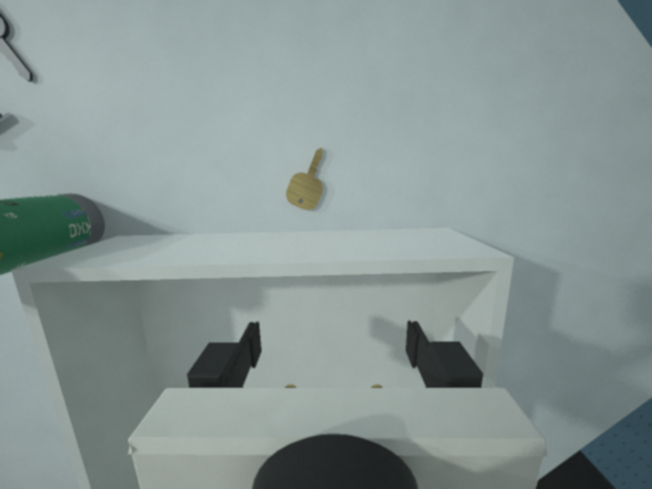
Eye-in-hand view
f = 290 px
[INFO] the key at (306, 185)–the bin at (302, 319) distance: 11.8 centimeters
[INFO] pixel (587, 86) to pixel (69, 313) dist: 39.8 centimeters
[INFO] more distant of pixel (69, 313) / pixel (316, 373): pixel (316, 373)
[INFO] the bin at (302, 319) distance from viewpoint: 25.8 centimeters
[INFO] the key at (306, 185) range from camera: 22.8 centimeters
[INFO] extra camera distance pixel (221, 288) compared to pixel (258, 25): 4.6 centimeters
